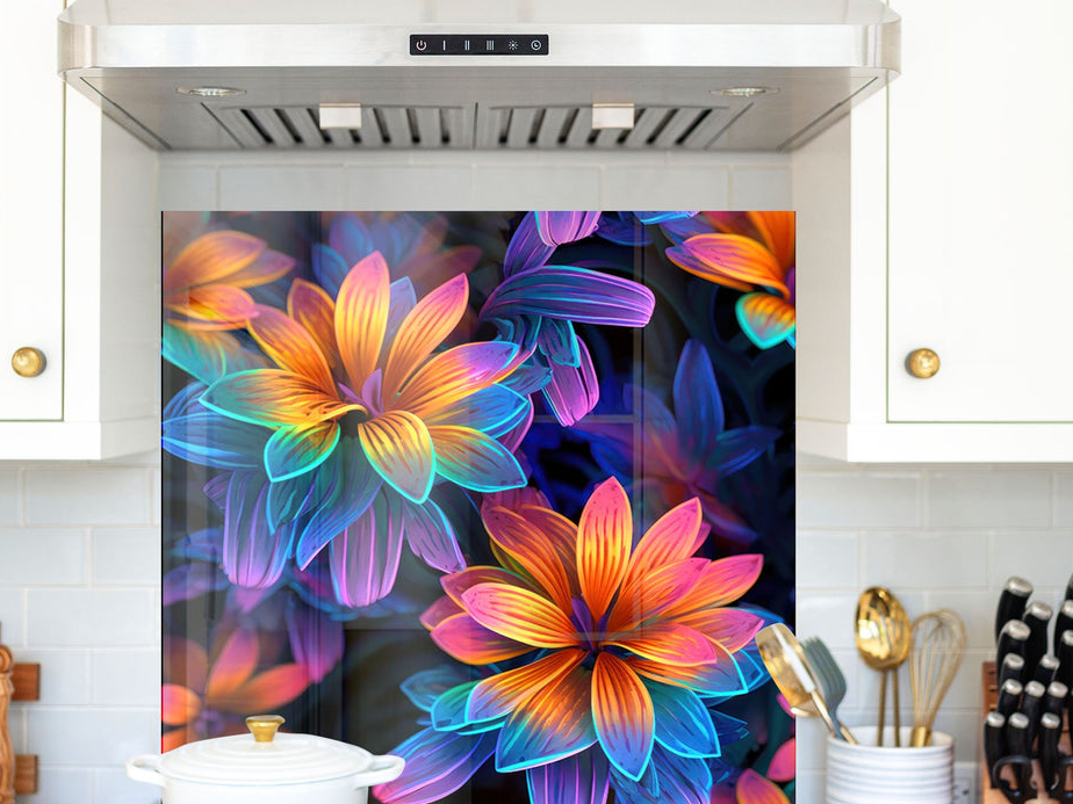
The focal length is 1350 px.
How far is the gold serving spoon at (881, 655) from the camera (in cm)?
212.5
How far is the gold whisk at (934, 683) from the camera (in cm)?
212.3
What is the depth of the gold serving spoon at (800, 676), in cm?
205.3
